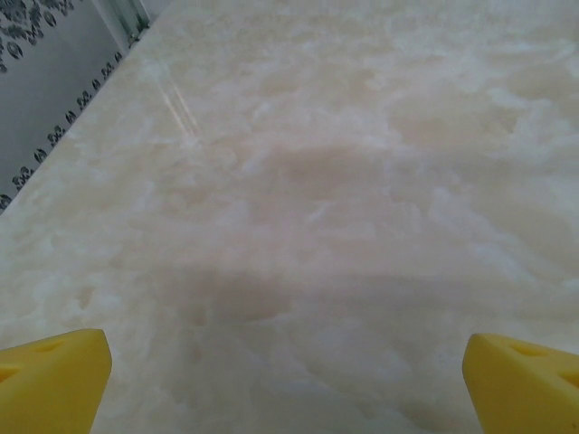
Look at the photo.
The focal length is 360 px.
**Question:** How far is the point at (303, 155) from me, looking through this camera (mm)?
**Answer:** 222 mm

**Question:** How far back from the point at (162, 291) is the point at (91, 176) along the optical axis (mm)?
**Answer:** 71 mm

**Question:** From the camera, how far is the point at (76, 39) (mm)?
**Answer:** 391 mm

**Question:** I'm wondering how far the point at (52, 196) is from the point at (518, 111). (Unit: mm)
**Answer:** 311 mm

